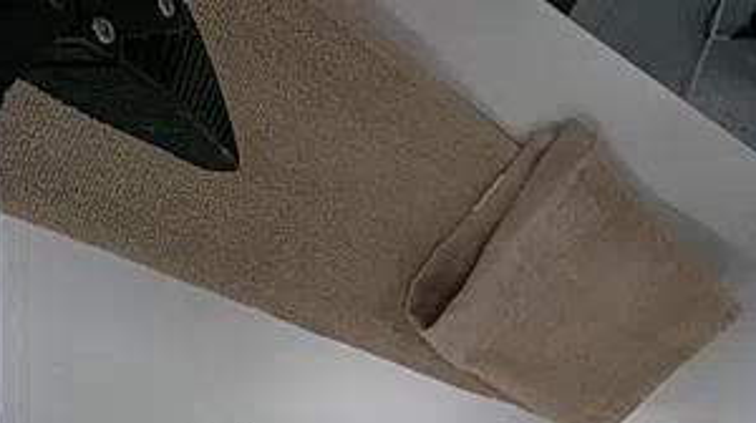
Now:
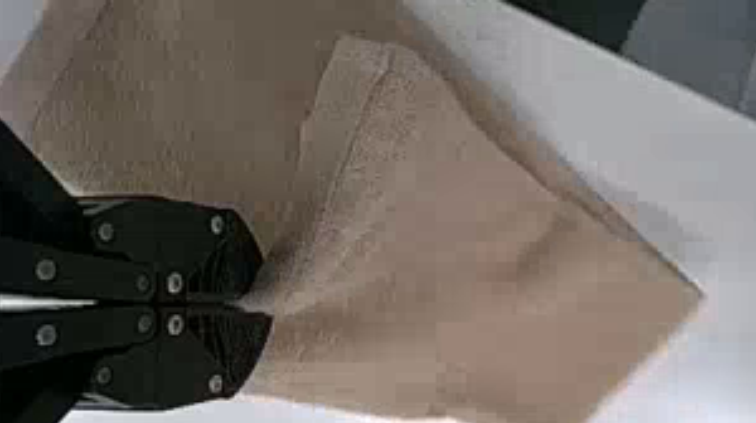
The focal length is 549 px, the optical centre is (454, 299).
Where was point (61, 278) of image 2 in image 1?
on the gripper
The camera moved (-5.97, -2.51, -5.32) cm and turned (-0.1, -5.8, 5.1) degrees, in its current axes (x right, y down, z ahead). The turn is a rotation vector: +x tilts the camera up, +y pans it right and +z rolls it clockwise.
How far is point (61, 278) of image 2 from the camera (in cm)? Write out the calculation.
Match in image 1: it moves with the camera, so can't triangulate
Depth ≈ 11.8 cm
